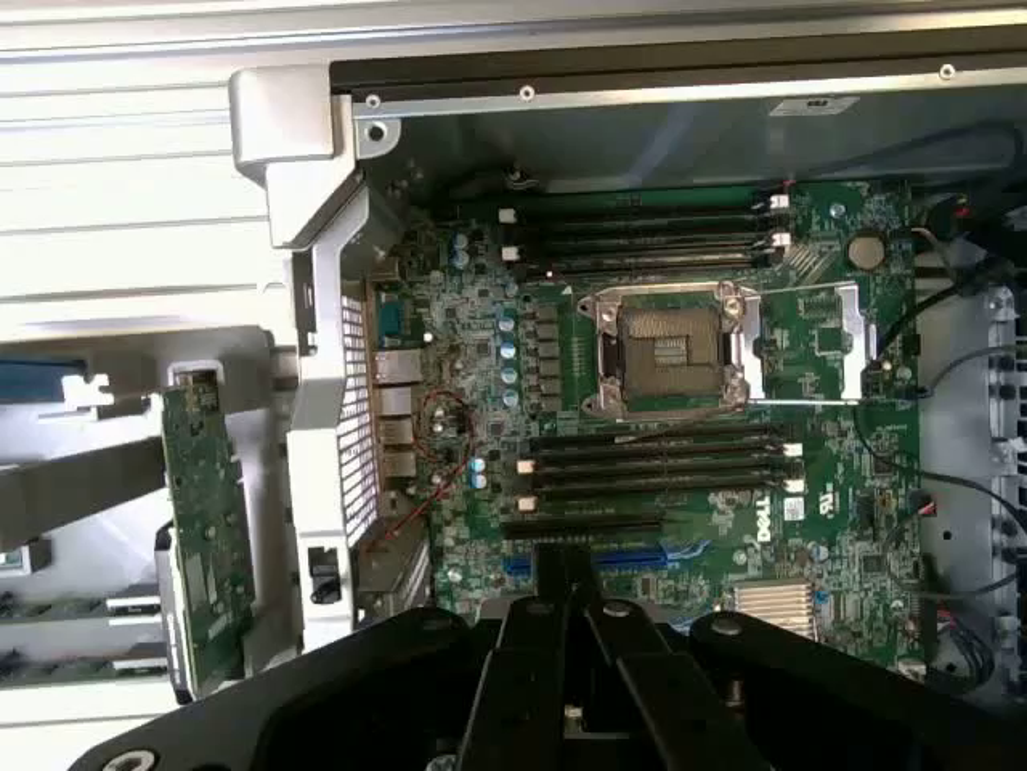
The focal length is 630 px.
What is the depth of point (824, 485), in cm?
36.3
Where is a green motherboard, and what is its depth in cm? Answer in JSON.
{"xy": [772, 513], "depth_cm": 36.3}
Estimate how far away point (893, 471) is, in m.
0.362
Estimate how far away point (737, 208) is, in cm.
35.1
